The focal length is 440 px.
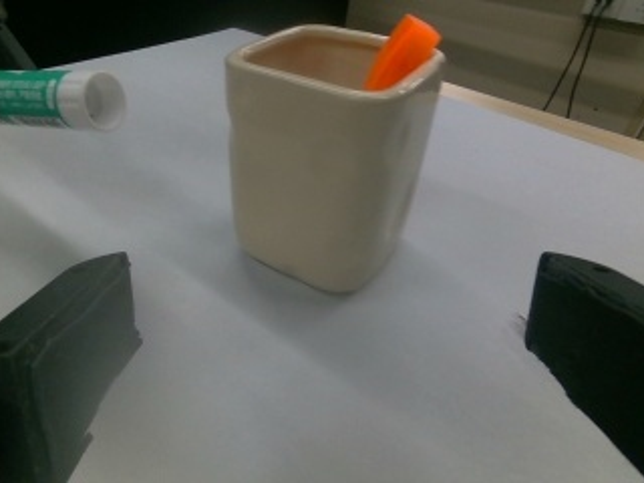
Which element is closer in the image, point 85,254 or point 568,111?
point 85,254

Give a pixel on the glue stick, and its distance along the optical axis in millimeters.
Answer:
[49, 97], 172 millimeters

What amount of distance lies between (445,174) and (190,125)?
21.3 cm

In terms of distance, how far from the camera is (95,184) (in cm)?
28.9

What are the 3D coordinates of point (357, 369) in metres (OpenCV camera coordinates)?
(0.015, 0.056, 0.193)

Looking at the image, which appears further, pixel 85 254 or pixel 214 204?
pixel 214 204

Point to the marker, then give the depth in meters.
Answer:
(405, 51), 0.189 meters

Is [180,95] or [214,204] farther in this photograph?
[180,95]

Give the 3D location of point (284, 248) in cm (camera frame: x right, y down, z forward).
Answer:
(-1.9, 0.3, 21.4)

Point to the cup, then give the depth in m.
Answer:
(327, 151), 0.171 m

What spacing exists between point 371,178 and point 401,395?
0.299ft

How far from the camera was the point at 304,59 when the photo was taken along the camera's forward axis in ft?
0.752

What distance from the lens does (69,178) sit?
29.2 cm

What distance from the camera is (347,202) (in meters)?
0.182

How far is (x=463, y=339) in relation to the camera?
21.2 centimetres

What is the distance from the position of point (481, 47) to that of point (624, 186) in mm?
1224

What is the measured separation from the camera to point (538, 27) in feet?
4.192

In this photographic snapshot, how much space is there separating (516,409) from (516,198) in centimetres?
17.0

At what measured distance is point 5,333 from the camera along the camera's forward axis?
0.060 metres

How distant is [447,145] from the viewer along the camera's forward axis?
0.369m
